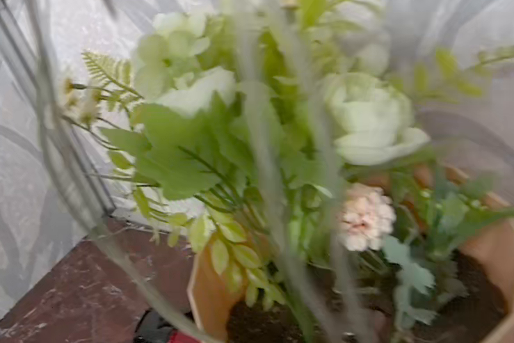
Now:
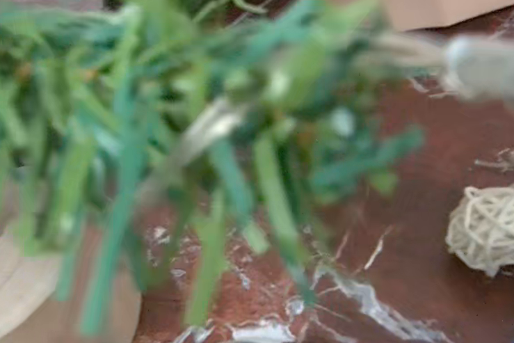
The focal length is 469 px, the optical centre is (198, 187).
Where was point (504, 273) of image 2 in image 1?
out of view
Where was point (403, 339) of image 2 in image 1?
out of view
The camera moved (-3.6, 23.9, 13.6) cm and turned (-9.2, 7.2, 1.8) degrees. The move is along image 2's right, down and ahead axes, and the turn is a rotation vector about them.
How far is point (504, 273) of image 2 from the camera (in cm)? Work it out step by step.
Match in image 1: out of view, so can't triangulate
Depth ≈ 15.5 cm
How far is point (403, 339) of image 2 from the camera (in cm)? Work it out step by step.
Match in image 1: out of view, so can't triangulate
Depth ≈ 15.2 cm
